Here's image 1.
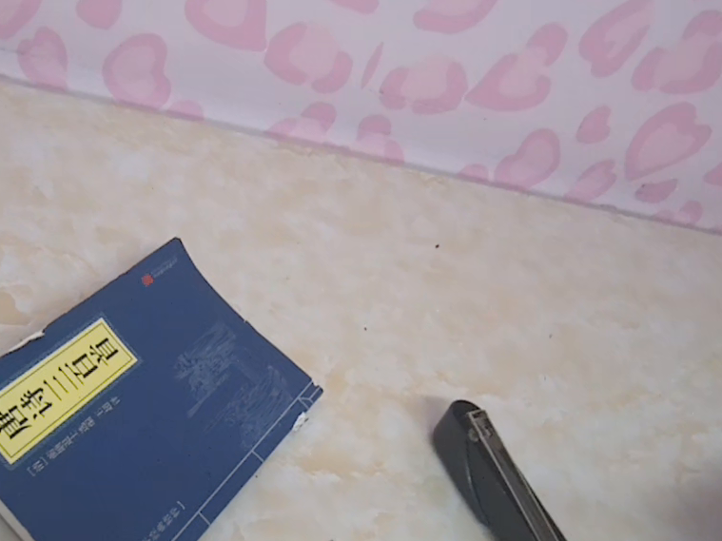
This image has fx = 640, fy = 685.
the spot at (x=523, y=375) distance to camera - 49.2 cm.
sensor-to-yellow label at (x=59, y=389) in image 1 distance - 29.2 cm.
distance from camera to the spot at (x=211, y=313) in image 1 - 38.1 cm.
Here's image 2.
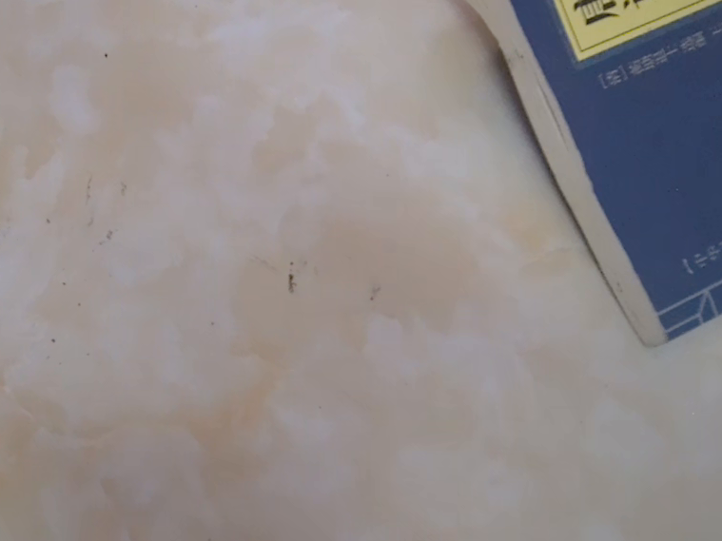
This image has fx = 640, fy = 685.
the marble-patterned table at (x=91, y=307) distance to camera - 18.5 cm.
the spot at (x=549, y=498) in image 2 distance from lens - 20.3 cm.
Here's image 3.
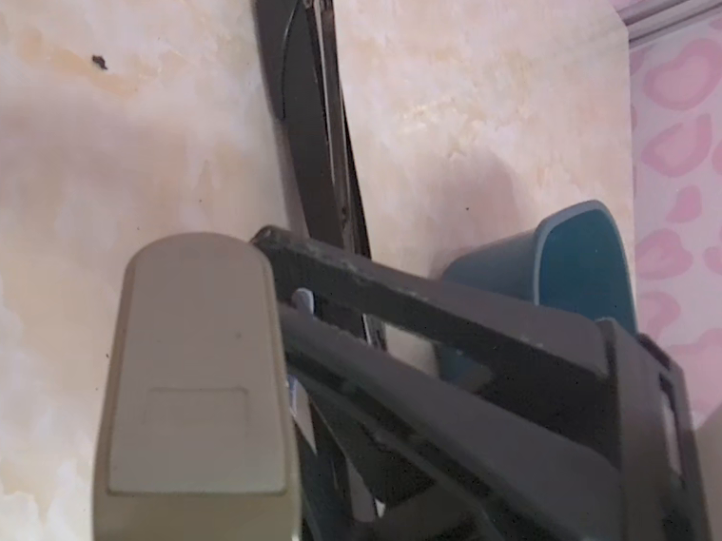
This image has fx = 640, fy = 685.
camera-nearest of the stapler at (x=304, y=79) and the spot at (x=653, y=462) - The spot at (x=653, y=462).
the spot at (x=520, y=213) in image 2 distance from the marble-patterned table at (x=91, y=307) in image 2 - 14.4 cm.
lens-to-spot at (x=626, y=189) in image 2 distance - 23.2 cm.
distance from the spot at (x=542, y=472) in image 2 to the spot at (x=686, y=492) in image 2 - 4.4 cm.
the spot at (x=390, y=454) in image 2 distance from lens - 19.4 cm.
